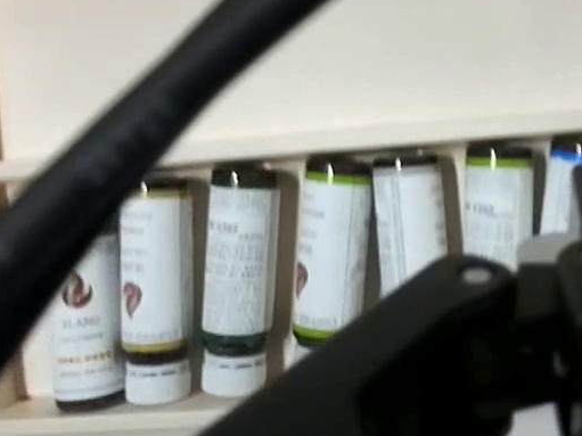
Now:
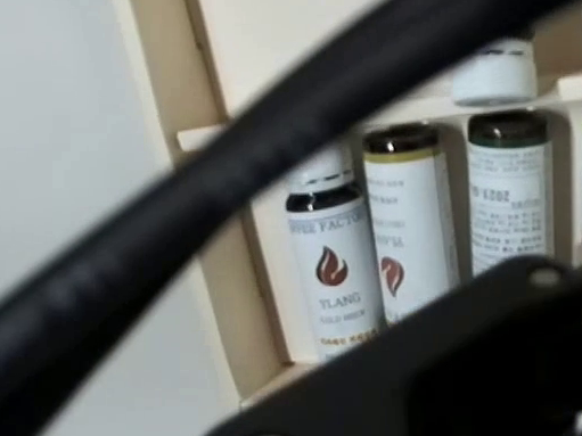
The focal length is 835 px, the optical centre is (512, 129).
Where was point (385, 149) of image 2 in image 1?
[140, 187]
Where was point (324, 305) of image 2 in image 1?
[65, 326]
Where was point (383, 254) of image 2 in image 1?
[126, 279]
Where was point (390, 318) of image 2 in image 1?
[126, 339]
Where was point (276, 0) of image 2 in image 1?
[64, 66]
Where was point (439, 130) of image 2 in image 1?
[189, 177]
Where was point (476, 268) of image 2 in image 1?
[206, 291]
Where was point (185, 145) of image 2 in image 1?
out of view
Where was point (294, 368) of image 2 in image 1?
[28, 398]
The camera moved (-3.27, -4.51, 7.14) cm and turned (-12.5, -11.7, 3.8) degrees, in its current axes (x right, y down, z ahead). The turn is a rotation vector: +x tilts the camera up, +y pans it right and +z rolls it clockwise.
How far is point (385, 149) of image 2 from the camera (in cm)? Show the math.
In image 1: (140, 187)
Lens distortion: small
Corrected for the turn = (140, 187) rotated by (12.5, 11.7, -3.8) degrees = (327, 23)
Shift in y = 23 - 149 = -126 px
Pixels from centre = 23 - 129 = -106 px
Depth = (focal length * move down - pixels from centre * move ahead) / shift = (835 * (-4.51) - (-106) * 7.14) / (-126) = (-3765.85 - (-756.84)) / (-126) = -3009.01 / (-126) = 23.9 cm
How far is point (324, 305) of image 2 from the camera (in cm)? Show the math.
In image 1: (65, 326)
Lens distortion: small
Corrected for the turn = (65, 326) rotated by (12.5, 11.7, -3.8) degrees = (281, 153)
Shift in y = 153 - 305 = -152 px
Pixels from centre = 153 - 129 = 24 px
Depth = (focal length * move down - pixels from centre * move ahead) / shift = (835 * (-4.51) - 24 * 7.14) / (-152) = (-3765.85 - 171.36) / (-152) = -3937.21 / (-152) = 25.9 cm
